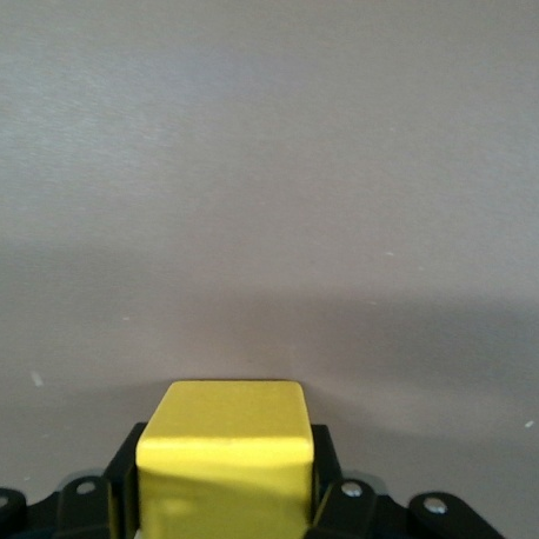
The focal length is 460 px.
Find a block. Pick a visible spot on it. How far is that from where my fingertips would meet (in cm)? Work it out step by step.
Where the fingertips would meet: at (234, 450), depth ≈ 16.4 cm
Block: at (226, 465), depth ≈ 12.6 cm
Forward = object depth − fingertip depth = 12.6 − 16.4 = -3.8 cm
Right of the fingertips ≈ 0.0 cm
Down from the fingertips ≈ -1.0 cm
Total distance = √(forward² + right² + down²) = √((-3.8)² + 0.0² + (-1.0)²) = 3.9 cm
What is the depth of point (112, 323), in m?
0.174
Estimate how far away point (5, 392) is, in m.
0.178
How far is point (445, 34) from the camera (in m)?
0.158
